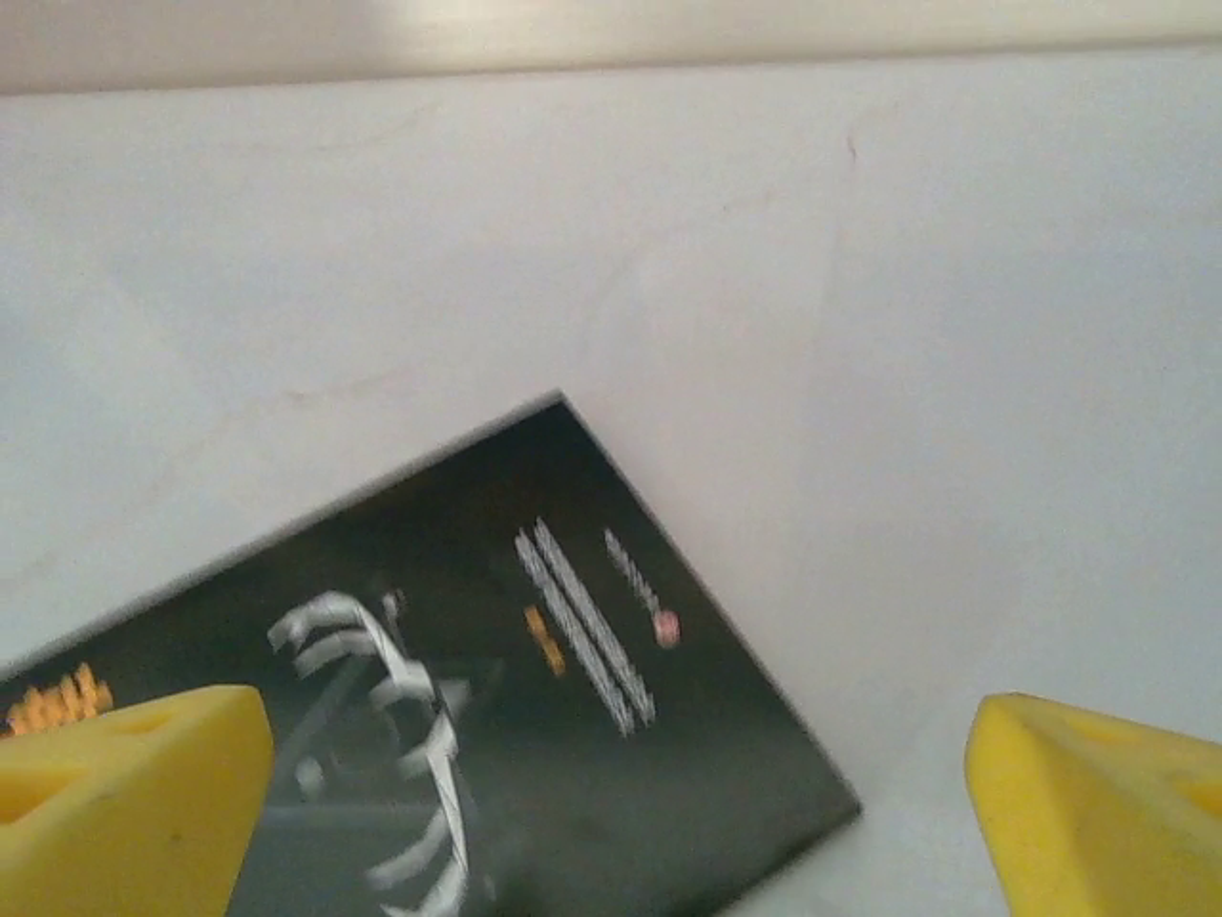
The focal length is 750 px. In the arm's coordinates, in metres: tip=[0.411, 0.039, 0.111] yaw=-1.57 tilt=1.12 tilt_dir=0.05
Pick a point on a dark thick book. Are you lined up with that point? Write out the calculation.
Dark thick book: at (527, 725)
Spot straight below the gripper: (656, 851)
Error right in the picture ~ -0.030 m
Error up in the picture ~ 0.027 m
Picture right, in the arm's axes = (cos(yaw), sin(yaw)) = (cos(-1.57), sin(-1.57)) = (0.001, -1.000)
Picture up, in the arm's axes = (-sin(yaw), cos(yaw)) = (1.000, 0.001)
Move = error right * picture right + error up * picture up = -0.030 * (0.001, -1.000) + 0.027 * (1.000, 0.001) = (0.027, 0.030) m
Target = tip + move = (0.411, 0.039) + (0.027, 0.030) = (0.438, 0.069) m
Distance to move = sqrt(0.027**2 + 0.030**2) = 0.040 m
Lined up (within 0.02 m)? 0.040 >= 0.02, so no
